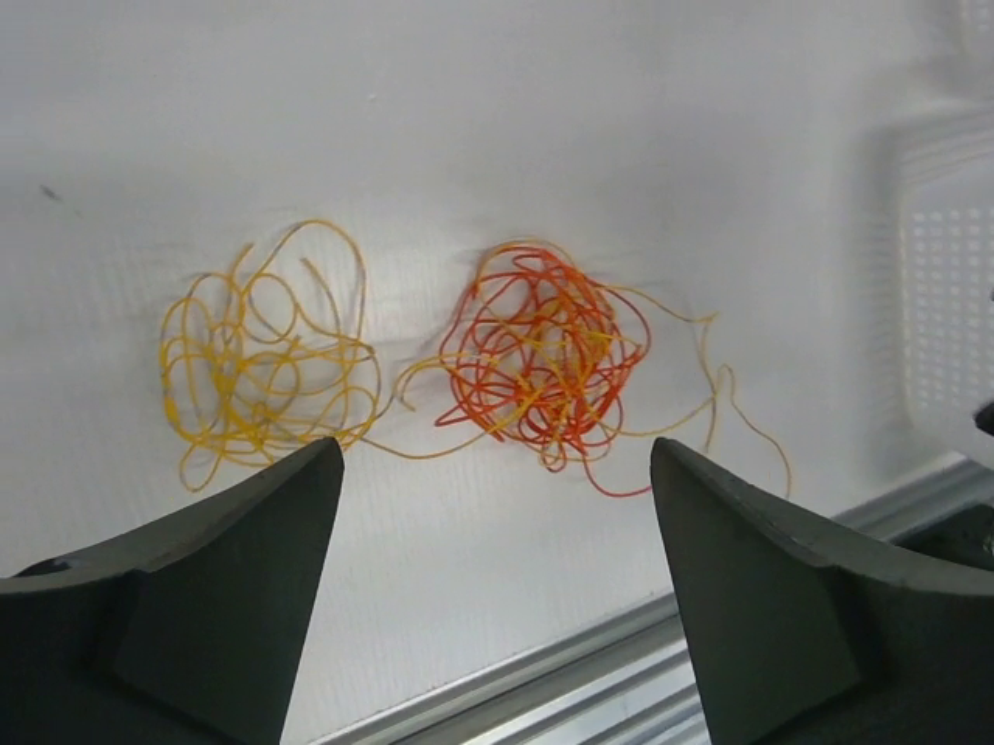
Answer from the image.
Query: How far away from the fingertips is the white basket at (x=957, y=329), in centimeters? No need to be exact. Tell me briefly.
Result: The straight-line distance between the gripper tips and the white basket at (x=957, y=329) is 43 centimetres.
